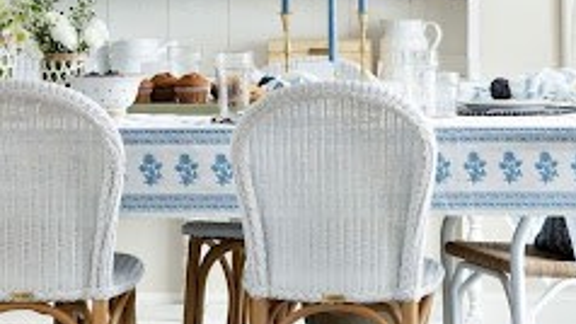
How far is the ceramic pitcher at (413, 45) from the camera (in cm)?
656.2
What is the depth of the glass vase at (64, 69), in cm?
489.1
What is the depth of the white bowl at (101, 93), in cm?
473.0
